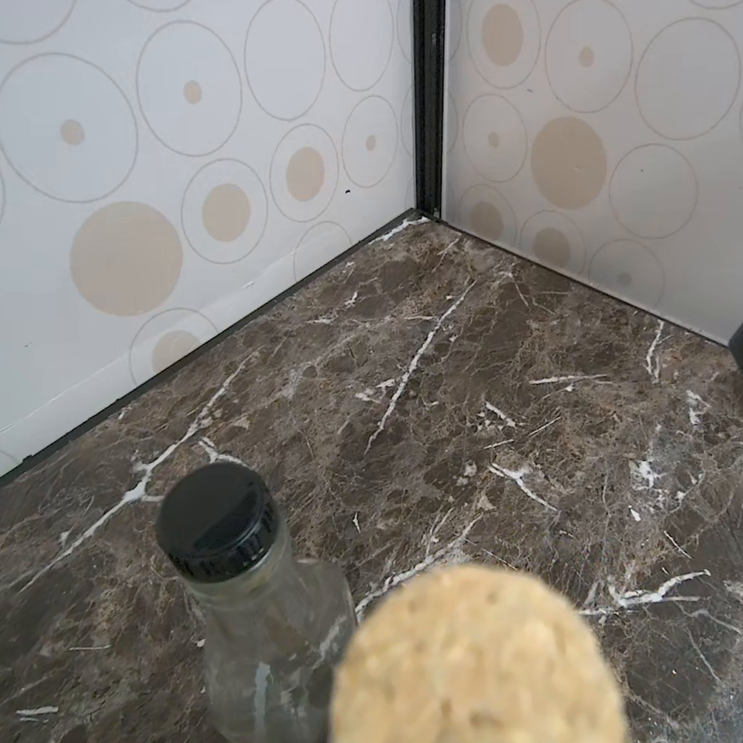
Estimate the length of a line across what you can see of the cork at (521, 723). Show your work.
Physical size ~ 3.9 cm
Edges: (330, 723), (626, 723)
Apparent size = 626 - 330 = 296 px
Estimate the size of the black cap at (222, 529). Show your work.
Physical size ~ 2.9 cm
Edges: (187, 476), (248, 568)
Apparent size = sqrt((248 - 187)**2 + (568 - 476)**2) = 110 px
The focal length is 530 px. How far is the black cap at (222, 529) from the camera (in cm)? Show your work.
Depth = focal length * physical size / apparent size = 530 * 2.9 / 110 = 14.0 cm
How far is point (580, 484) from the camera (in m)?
0.470
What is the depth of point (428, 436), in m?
0.500
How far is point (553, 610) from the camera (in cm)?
7.5
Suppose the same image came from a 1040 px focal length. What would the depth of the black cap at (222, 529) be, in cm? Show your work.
Depth = focal length * physical size / apparent size = 1040 * 2.9 / 110 = 27.4 cm
